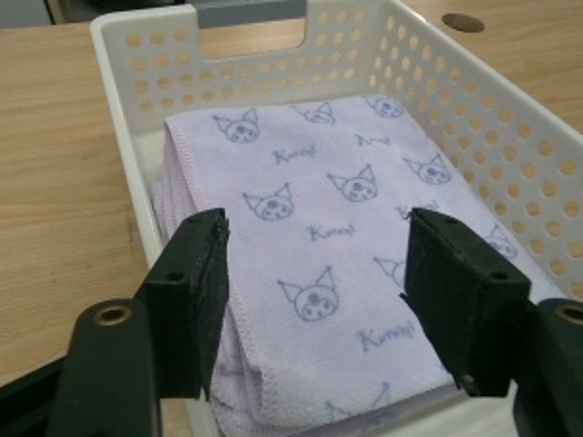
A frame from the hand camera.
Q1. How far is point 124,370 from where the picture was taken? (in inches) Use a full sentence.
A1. Looking through the camera, point 124,370 is about 2.2 in away.

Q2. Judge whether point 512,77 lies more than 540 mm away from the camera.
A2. no

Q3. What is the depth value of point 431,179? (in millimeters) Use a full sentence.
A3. The camera sees point 431,179 at a depth of 258 mm.

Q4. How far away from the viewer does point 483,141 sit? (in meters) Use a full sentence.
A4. From where the picture was taken, point 483,141 is about 0.257 m away.

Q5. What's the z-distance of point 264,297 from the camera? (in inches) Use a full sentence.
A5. From the viewpoint of this photo, point 264,297 is 7.5 in away.

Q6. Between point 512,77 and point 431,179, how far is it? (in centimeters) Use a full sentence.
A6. Going straight from point 431,179 to point 512,77 covers 23.1 cm.

